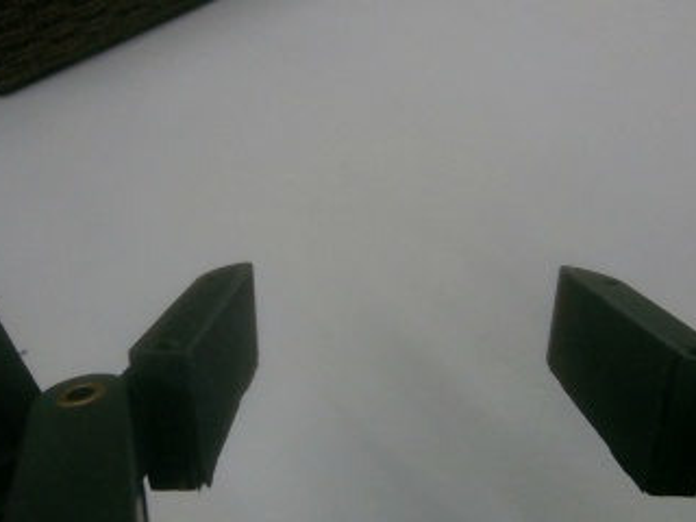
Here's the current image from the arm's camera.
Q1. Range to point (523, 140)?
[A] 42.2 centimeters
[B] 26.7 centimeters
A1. B

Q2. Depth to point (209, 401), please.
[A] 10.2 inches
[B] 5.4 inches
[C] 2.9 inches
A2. C

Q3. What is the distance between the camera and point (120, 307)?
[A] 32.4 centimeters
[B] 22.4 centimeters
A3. B

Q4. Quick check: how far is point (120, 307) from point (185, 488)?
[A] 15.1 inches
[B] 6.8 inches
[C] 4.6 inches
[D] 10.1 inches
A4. B

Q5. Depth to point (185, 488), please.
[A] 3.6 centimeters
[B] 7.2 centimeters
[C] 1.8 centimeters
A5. B

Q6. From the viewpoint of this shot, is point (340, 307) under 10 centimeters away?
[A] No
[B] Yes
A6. A

